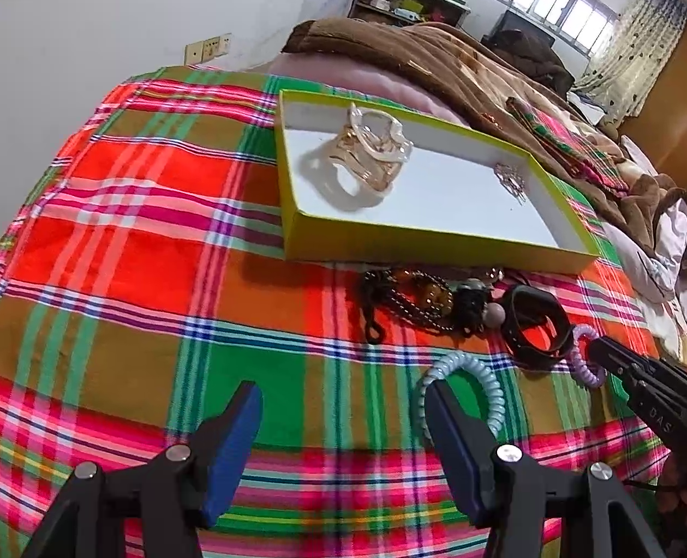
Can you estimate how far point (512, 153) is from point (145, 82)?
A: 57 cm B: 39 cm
B

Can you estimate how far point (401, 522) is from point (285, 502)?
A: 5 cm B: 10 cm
A

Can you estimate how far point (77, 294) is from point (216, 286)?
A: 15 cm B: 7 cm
B

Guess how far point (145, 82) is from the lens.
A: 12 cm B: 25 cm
B

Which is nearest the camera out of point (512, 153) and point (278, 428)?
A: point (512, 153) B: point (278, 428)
B

